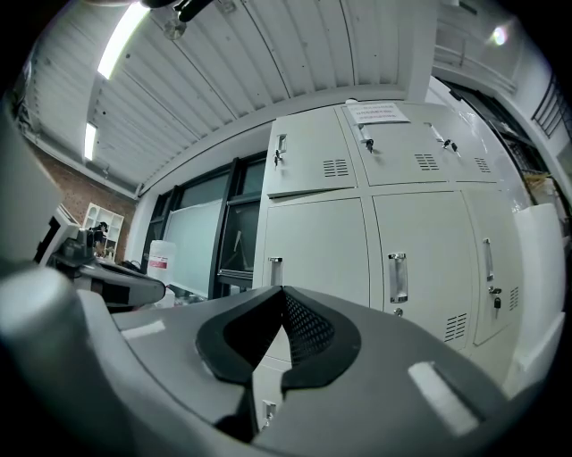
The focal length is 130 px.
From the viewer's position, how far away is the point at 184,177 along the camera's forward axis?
208.7 cm

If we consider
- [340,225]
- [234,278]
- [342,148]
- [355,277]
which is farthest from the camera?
[234,278]

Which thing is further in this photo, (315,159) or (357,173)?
(315,159)

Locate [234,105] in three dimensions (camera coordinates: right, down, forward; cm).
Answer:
(-61.7, -145.3, 126.2)

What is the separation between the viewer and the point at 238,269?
1.361m

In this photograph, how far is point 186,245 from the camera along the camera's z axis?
66.54 inches

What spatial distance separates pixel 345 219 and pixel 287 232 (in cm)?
15.1

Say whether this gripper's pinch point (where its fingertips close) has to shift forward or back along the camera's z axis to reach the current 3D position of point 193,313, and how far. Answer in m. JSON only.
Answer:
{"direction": "back", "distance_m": 0.054}

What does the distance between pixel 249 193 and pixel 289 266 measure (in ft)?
4.099

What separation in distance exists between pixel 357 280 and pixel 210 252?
159.6cm

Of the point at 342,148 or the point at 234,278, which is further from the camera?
the point at 234,278

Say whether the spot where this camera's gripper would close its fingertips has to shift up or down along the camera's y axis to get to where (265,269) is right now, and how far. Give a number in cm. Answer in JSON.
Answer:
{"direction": "down", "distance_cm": 6.3}

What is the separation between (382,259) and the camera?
10.06 inches

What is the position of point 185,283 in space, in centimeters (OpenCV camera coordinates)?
(-133.2, 77.7, 147.7)

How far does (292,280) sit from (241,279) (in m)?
1.006

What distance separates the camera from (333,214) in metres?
0.325

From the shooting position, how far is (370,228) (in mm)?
284

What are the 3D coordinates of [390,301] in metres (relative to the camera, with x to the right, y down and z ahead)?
(0.221, 0.161, 0.221)

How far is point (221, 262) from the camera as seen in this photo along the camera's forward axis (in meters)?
1.277

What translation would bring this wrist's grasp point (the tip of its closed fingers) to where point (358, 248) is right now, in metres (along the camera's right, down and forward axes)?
(0.172, 0.000, 0.174)

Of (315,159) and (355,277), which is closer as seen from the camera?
(355,277)

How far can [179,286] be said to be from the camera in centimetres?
151.1

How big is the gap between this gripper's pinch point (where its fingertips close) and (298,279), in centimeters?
21.8

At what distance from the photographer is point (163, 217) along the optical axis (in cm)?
212.5

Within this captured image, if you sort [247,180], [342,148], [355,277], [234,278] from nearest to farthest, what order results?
[355,277], [342,148], [234,278], [247,180]

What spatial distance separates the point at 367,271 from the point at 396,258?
72 mm

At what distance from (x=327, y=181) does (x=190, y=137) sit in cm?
235.4
